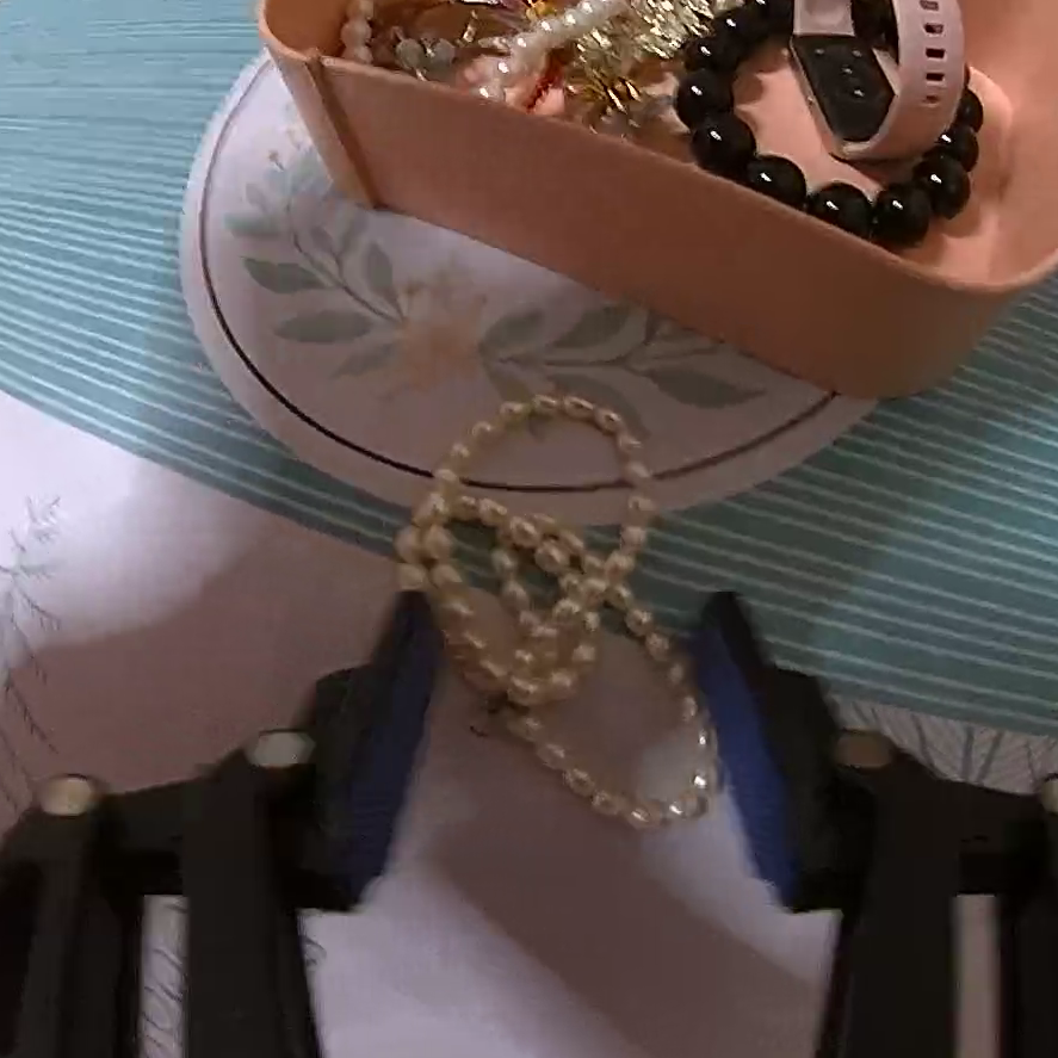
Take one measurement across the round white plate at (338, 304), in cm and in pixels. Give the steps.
Actual size: about 5.8 cm
Edges: (408, 505), (540, 267)
Size in pixels = sqrt((540 - 408)^2 + (505 - 267)^2) = 272 px
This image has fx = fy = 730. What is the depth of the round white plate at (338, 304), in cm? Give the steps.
Distance from the camera = focal length * actual size / size in pixels = 730 * 5.8 / 272 = 15.6 cm
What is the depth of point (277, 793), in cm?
7.0
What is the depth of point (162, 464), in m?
0.145
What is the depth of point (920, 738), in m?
0.116
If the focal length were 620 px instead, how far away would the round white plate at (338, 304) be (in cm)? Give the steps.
Distance from the camera = focal length * actual size / size in pixels = 620 * 5.8 / 272 = 13.2 cm
